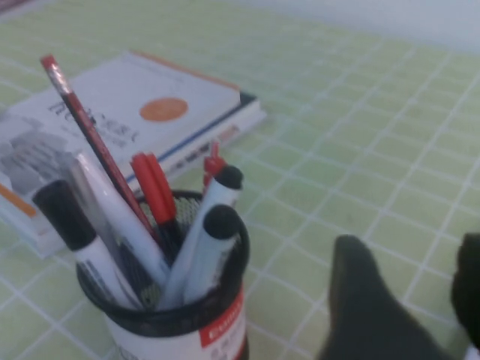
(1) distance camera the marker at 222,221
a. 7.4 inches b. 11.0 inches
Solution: a. 7.4 inches
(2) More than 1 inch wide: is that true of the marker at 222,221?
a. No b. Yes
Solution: a. No
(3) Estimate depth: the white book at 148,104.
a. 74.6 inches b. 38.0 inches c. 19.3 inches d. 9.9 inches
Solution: c. 19.3 inches
